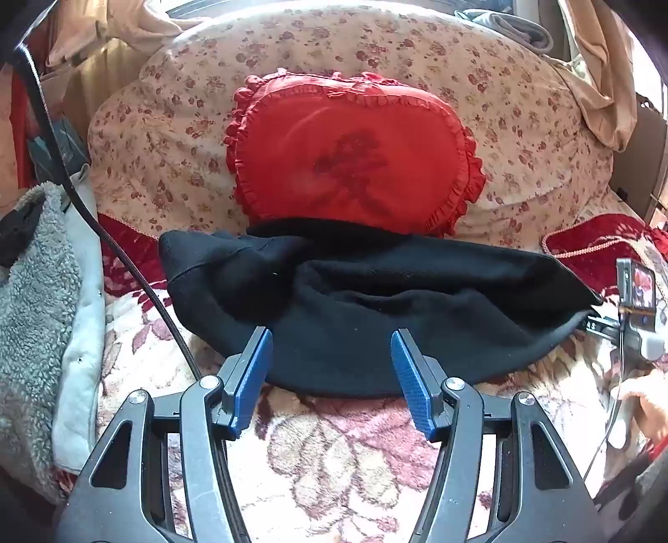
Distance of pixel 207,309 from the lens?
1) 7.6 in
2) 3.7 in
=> 1
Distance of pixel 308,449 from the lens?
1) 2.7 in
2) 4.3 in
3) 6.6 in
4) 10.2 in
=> 3
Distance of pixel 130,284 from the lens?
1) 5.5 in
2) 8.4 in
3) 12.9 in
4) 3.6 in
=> 3
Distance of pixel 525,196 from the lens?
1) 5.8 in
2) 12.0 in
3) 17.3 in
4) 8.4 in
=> 3
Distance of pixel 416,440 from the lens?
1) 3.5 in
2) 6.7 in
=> 2
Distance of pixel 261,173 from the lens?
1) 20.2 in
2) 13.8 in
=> 2
